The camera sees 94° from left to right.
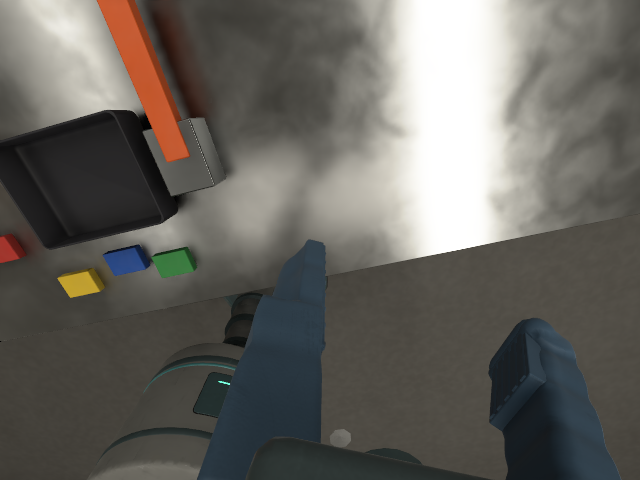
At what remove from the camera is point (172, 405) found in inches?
21.07

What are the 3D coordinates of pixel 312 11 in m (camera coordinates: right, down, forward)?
(-0.008, -0.253, 0.329)

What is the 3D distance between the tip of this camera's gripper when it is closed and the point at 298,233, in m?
0.286

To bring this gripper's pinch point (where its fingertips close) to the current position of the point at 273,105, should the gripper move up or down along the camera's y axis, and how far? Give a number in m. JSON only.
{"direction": "up", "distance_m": 0.182}

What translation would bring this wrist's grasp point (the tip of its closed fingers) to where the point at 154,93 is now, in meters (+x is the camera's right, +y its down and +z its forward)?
(-0.178, -0.174, 0.171)

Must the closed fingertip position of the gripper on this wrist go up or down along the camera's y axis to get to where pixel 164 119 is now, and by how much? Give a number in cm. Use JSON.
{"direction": "up", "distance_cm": 15.0}

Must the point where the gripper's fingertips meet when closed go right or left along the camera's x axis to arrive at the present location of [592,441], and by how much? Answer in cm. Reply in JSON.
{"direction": "right", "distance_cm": 7.5}

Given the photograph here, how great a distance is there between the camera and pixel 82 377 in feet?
5.943

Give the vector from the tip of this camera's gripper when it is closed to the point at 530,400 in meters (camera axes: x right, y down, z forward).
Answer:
(0.073, 0.039, -0.048)

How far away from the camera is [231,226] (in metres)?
0.431

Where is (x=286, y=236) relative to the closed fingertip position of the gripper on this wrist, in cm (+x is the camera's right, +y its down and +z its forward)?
(-4.8, -2.1, 28.6)

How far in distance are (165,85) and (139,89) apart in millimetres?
27

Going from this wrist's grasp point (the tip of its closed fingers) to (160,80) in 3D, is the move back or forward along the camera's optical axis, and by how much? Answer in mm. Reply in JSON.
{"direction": "forward", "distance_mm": 168}

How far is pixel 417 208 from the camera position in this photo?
414 millimetres

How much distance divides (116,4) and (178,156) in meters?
0.148

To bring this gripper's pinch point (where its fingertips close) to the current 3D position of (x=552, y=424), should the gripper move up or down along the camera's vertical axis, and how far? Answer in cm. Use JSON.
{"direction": "down", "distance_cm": 3.8}

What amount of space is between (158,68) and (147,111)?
47 millimetres

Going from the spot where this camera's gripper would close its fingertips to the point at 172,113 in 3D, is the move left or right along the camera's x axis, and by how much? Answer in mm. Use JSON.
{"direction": "left", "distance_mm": 163}

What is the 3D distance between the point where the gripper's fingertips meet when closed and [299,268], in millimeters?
29

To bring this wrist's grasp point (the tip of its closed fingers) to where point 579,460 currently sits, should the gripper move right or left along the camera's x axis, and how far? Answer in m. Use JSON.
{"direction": "right", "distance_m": 0.065}
